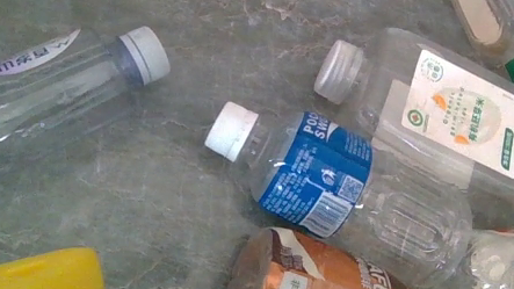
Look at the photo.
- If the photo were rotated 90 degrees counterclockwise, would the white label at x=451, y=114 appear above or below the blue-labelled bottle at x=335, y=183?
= above
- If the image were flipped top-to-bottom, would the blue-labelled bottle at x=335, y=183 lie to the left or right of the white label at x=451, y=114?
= left
